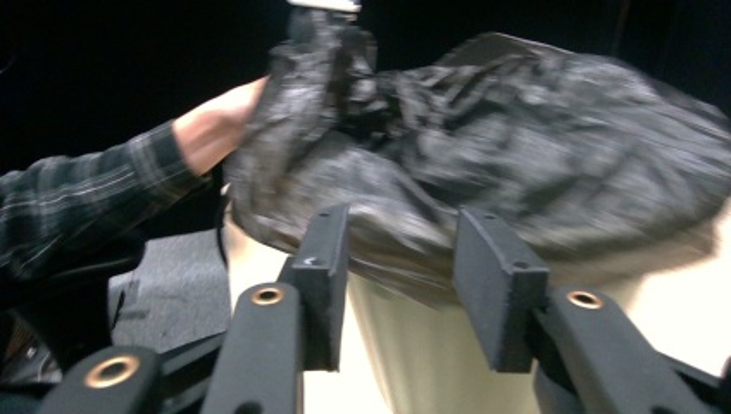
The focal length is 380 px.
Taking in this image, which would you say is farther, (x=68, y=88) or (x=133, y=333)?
(x=133, y=333)

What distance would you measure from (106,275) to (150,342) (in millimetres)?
912

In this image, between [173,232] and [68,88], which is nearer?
[68,88]

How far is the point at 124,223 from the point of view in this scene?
43.4 cm

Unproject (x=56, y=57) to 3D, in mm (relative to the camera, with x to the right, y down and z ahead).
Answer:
(-831, -401, 1001)

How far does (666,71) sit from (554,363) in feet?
5.553

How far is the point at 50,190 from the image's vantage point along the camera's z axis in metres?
0.405

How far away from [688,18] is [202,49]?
5.035 ft

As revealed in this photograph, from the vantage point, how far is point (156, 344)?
118.2 centimetres

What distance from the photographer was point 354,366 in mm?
309

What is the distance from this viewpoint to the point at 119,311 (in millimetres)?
1319

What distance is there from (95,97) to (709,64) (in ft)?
6.305

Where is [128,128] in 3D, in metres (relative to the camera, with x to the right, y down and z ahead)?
(-0.722, -0.239, 1.136)

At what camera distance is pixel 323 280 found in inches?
2.90

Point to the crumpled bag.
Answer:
(516,145)

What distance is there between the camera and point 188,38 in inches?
41.59

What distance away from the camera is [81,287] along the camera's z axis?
441 mm

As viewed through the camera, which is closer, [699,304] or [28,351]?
[699,304]
